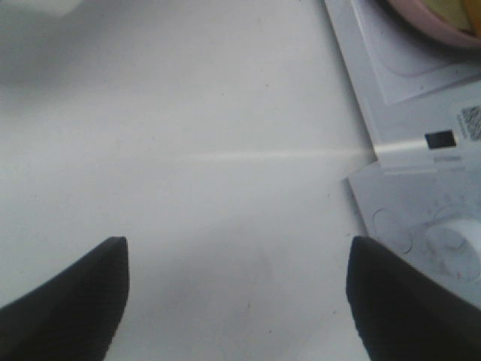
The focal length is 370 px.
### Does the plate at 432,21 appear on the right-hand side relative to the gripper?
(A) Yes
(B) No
(A)

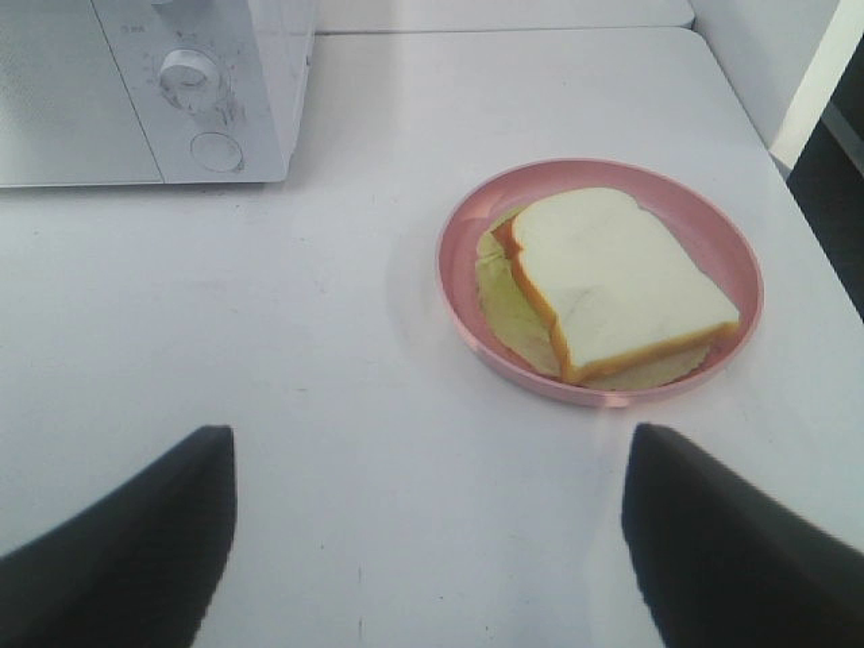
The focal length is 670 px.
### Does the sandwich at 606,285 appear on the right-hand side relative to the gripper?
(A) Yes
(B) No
(A)

